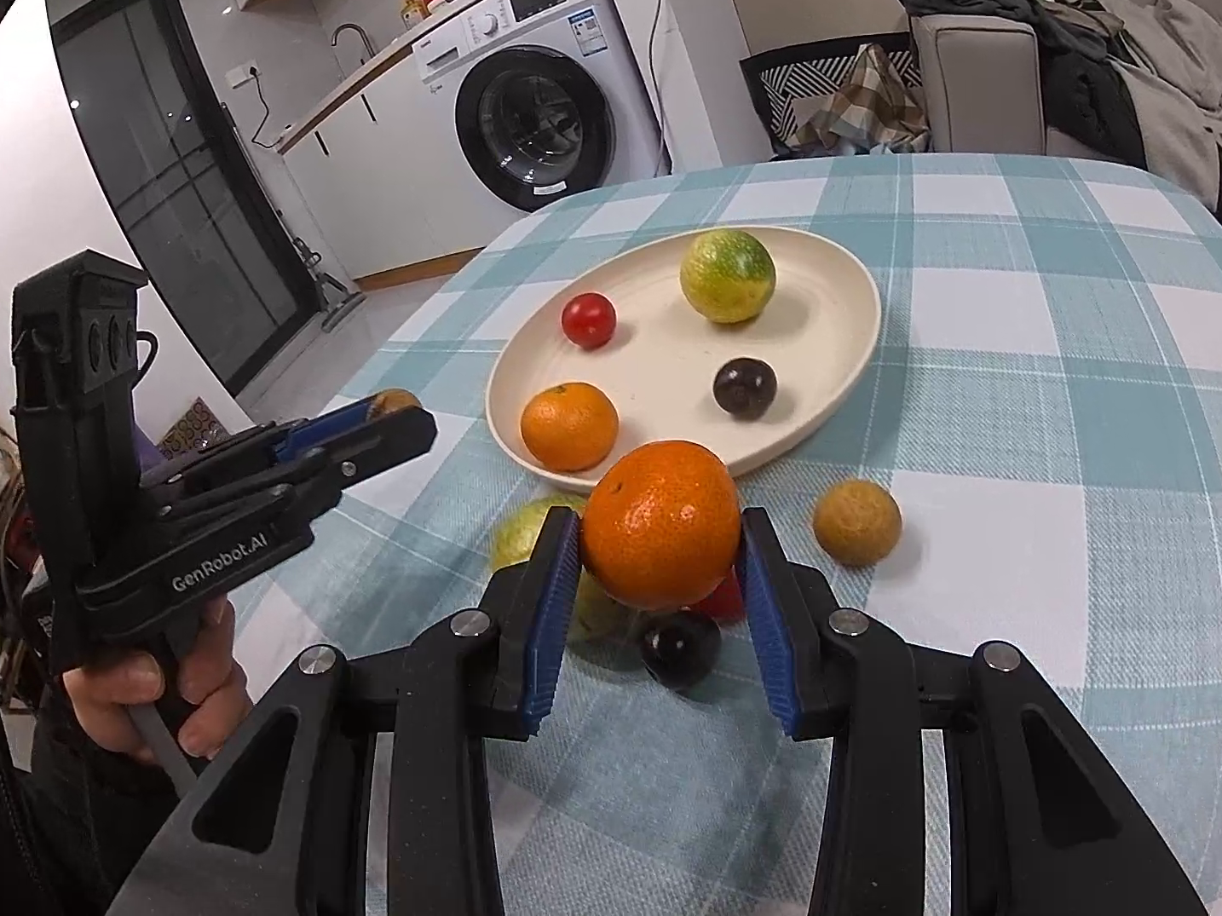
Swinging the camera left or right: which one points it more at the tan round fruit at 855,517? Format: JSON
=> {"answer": "right"}
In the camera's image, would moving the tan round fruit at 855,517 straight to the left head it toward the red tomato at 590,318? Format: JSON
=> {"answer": "yes"}
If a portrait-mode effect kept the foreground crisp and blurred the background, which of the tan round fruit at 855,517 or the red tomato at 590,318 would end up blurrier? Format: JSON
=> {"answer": "the red tomato"}
